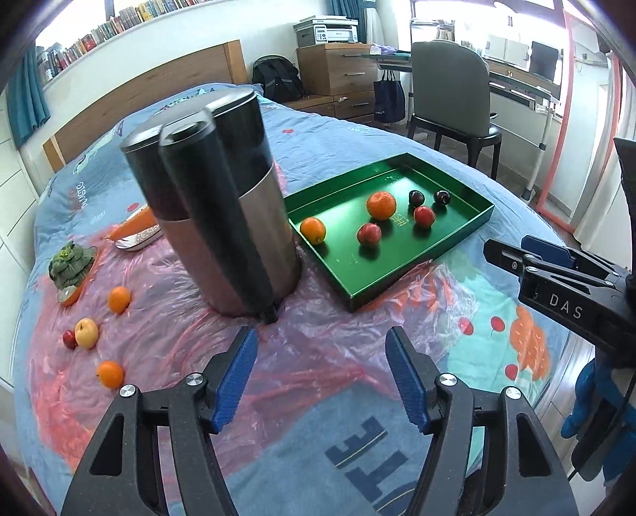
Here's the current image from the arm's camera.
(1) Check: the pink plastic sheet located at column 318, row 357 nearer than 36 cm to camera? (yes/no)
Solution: Yes.
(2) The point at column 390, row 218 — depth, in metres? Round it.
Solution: The camera is 0.37 m from the point at column 390, row 218.
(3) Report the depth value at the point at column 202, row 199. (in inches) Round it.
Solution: Roughly 4 in from the viewpoint.
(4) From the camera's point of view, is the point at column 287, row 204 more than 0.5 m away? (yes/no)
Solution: No.
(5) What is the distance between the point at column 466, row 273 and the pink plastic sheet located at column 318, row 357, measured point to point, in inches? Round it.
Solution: They're about 9 in apart.
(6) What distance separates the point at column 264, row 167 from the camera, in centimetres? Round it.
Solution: Depth: 20 cm.
